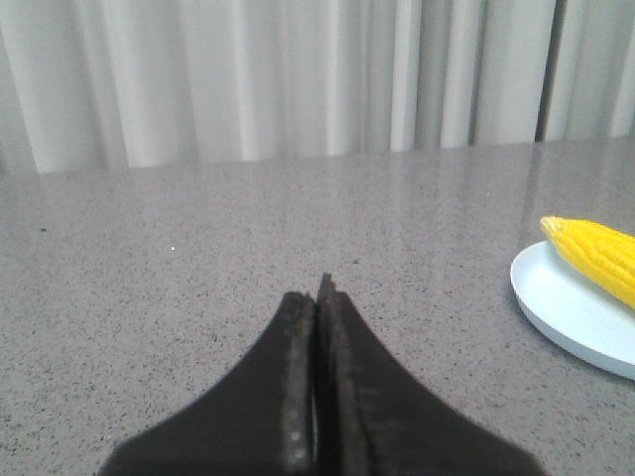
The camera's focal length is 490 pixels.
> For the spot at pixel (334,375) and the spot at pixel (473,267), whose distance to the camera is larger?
The spot at pixel (473,267) is deeper.
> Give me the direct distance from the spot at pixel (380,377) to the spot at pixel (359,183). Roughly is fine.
approx 23 in
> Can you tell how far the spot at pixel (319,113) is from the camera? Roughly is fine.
30 in, roughly.
